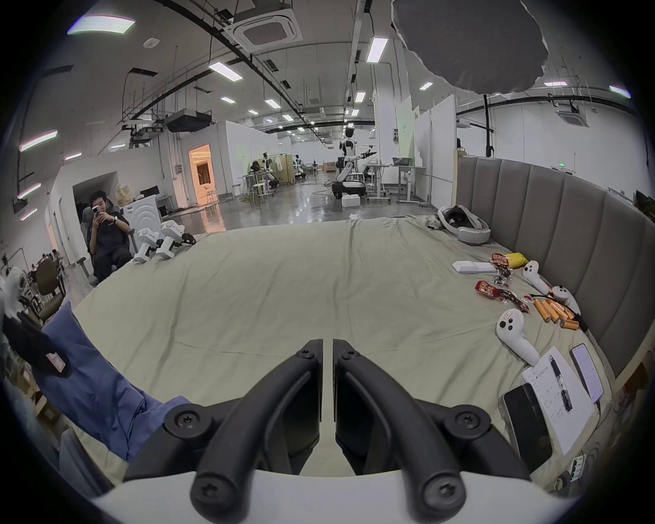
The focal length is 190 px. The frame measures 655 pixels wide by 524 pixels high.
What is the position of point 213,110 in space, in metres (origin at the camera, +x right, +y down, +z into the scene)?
(-4.134, -5.485, 4.767)

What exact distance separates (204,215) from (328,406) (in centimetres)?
557.8

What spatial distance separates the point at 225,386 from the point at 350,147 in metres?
4.159

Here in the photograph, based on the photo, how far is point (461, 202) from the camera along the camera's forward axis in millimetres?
824

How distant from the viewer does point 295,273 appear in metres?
0.545

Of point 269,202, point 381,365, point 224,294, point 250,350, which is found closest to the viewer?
point 381,365

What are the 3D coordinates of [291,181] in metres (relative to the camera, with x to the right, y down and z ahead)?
(-1.251, -2.784, 6.243)

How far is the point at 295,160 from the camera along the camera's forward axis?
6.066m

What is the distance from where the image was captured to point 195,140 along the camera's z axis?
518.8cm

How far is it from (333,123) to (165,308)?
7322 millimetres

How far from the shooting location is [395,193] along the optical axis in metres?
4.251

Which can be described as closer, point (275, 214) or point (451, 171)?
point (451, 171)

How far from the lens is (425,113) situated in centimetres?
252.6

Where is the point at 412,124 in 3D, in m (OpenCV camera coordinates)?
(1.586, -2.589, 2.814)

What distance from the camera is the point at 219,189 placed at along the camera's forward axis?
238.53 inches

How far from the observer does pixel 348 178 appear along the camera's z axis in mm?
4113

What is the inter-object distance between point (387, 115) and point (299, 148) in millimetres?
3189

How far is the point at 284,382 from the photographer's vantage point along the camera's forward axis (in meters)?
0.067

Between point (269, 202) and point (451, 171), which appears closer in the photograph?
point (451, 171)

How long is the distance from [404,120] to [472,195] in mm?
3636

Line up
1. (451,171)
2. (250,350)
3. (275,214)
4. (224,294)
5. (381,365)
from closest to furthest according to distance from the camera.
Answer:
(381,365) → (250,350) → (224,294) → (451,171) → (275,214)

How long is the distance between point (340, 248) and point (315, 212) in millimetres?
2814

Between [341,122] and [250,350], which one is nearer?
[250,350]
